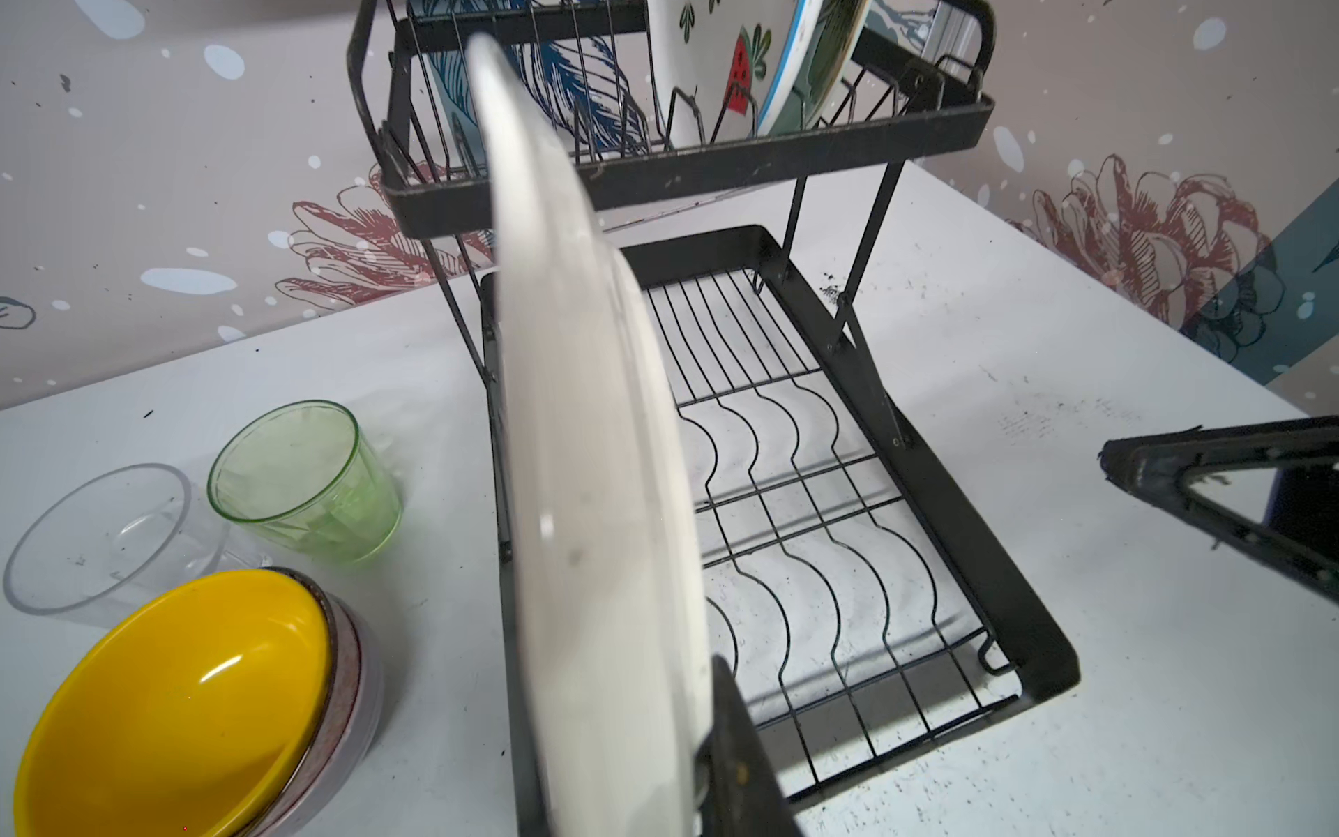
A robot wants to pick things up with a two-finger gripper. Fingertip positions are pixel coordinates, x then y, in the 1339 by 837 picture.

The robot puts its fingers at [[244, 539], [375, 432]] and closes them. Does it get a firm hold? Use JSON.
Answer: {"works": true}

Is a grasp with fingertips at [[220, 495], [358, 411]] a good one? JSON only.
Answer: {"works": false, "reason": "blocked"}

